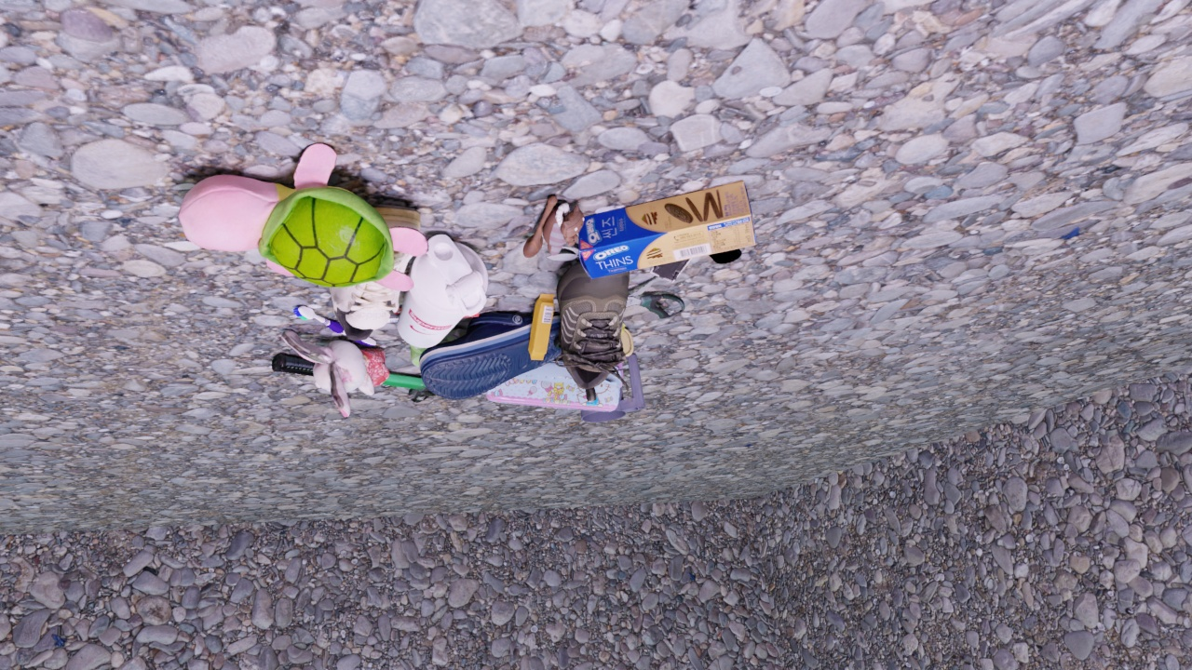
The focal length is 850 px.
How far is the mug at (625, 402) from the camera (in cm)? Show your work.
Edge pixels: (636, 356), (583, 420)
Actual size across the line of sight ≈ 15.4 cm
Size in the image = √((636 − 583)² + (420 − 356)²) = 83 px
Distance = focal length × actual size / size in the image = 850 × 15.4 / 83 = 157.7 cm
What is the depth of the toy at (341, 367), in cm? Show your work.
Edge pixels: (283, 332), (350, 413)
Actual size across the line of sight ≈ 16.0 cm
Size in the image = √((350 − 283)² + (413 − 332)²) = 105 px
Distance = focal length × actual size / size in the image = 850 × 16.0 / 105 = 129.5 cm
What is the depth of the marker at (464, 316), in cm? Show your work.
Edge pixels: (395, 316), (479, 315)
Actual size across the line of sight ≈ 12.0 cm
Size in the image = √((479 − 395)² + (316 − 315)²) = 84 px
Distance = focal length × actual size / size in the image = 850 × 12.0 / 84 = 121.4 cm
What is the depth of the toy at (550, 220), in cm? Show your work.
Edge pixels: (556, 195), (525, 257)
Actual size across the line of sight ≈ 8.1 cm
Size in the image = √((556 − 525)² + (257 − 195)²) = 69 px
Distance = focal length × actual size / size in the image = 850 × 8.1 / 69 = 99.8 cm
